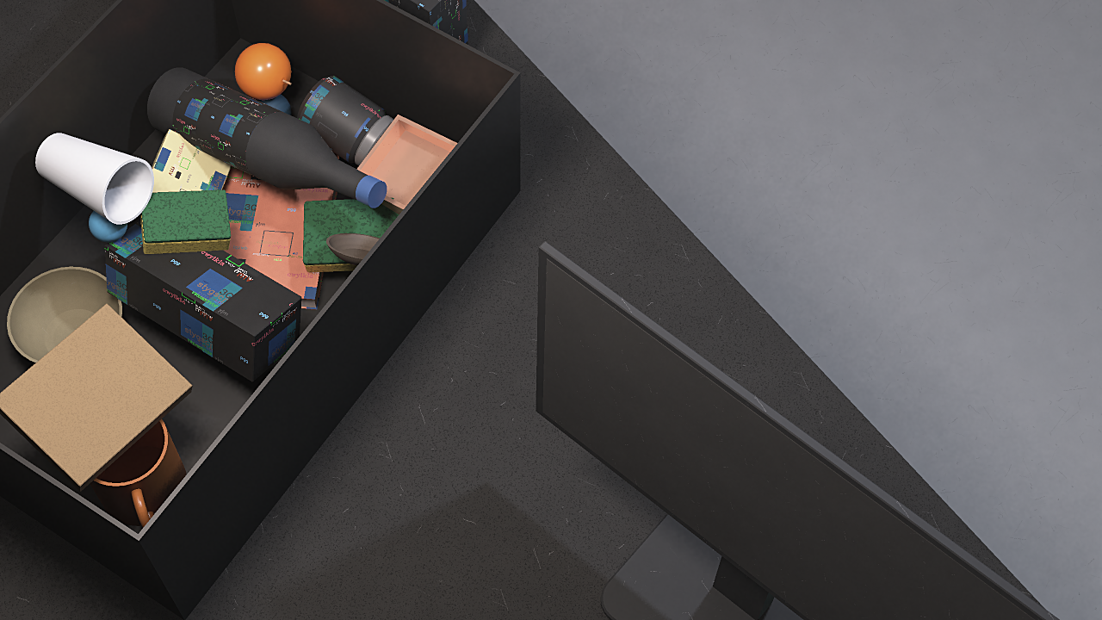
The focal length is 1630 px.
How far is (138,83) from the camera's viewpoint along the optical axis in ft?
5.910

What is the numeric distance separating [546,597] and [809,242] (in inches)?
55.26

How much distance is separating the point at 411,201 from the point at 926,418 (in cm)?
140.0

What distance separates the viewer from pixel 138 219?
1822 millimetres

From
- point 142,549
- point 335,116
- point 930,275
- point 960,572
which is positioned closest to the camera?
point 960,572

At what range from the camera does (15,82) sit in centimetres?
191.3

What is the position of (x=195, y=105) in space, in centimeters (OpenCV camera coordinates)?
(-38.3, -22.0, 176.3)

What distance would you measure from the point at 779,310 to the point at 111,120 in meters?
1.365

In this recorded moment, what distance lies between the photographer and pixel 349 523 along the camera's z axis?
165.7 centimetres

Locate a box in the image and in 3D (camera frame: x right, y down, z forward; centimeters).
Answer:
(207, 301), at (-34.4, -0.8, 163.7)

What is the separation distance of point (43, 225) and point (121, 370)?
286mm

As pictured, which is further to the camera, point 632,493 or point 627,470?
point 632,493

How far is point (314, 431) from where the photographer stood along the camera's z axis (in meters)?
1.659

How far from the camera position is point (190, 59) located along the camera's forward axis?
187.2 centimetres

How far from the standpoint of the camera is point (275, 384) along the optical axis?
1504 mm

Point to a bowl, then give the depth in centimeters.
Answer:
(55, 308), 175.5 centimeters

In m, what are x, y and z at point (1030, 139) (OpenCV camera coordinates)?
(0.880, -0.313, 2.999)

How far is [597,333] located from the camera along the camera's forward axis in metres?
1.354

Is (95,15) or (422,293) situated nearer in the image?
(422,293)
